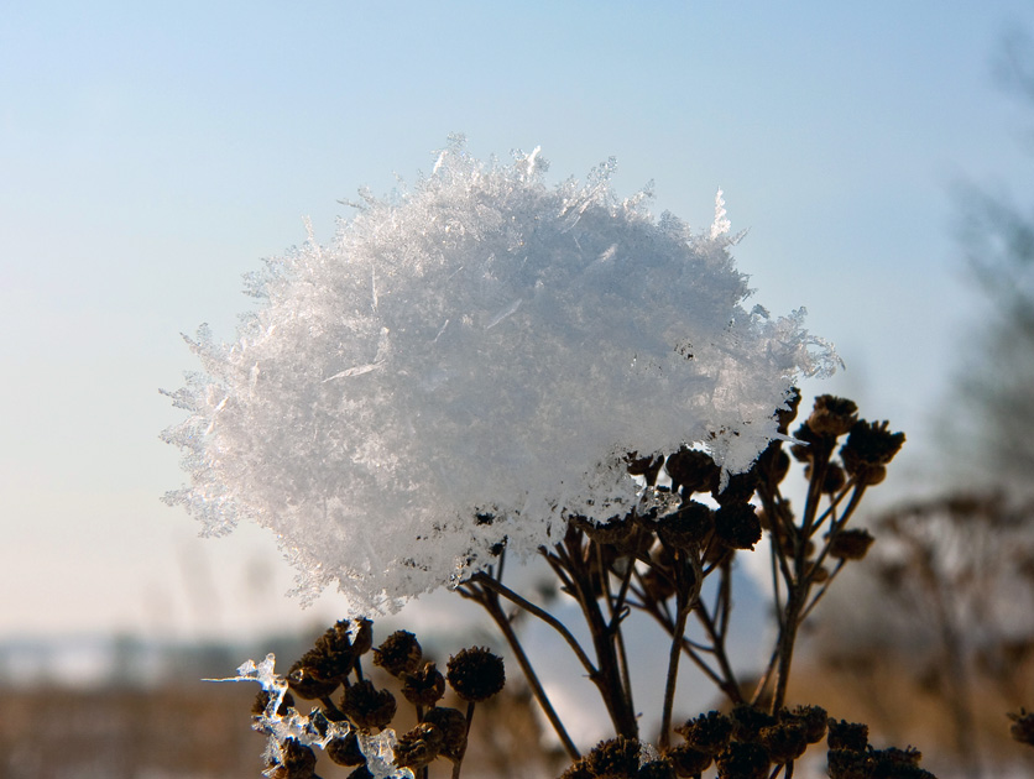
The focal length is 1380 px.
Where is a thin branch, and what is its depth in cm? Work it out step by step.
Location: (537, 613)
Edges: (479, 573), (596, 670)
Size in pixels = √((596 − 479)² + (670 − 573)²) = 152 px
Physical size ≈ 1.9 cm
Depth = focal length × physical size / size in pixels = 1380 × 1.9 / 152 = 17.2 cm
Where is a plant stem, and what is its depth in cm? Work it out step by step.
Location: (525, 667)
Edges: (481, 581), (576, 758)
Size in pixels = √((576 − 481)² + (758 − 581)²) = 201 px
Physical size ≈ 2.6 cm
Depth = focal length × physical size / size in pixels = 1380 × 2.6 / 201 = 17.9 cm
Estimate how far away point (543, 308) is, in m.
0.147
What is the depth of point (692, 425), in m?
0.149
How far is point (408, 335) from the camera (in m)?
0.147
